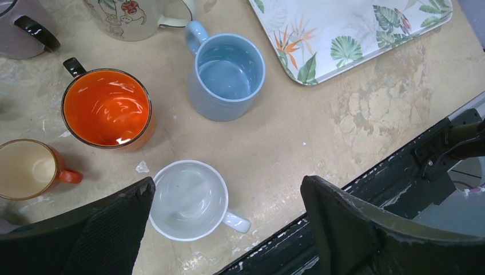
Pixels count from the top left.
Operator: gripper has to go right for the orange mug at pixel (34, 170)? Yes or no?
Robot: No.
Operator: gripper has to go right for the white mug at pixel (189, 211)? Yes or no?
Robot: No.
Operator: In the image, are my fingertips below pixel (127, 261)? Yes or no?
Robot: No.
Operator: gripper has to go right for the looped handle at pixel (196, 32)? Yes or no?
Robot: No.
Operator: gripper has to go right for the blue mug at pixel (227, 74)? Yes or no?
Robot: No.
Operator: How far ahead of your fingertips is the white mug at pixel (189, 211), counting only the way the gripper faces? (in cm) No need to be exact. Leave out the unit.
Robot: 8
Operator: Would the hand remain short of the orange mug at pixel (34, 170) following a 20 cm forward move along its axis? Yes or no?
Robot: No.
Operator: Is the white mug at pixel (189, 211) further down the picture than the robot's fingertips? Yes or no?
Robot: Yes.
